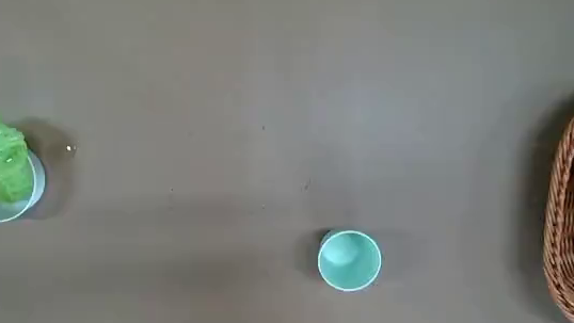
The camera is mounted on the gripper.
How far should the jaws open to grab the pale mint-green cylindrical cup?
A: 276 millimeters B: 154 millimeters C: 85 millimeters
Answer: C
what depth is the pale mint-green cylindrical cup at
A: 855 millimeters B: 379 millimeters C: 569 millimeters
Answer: C
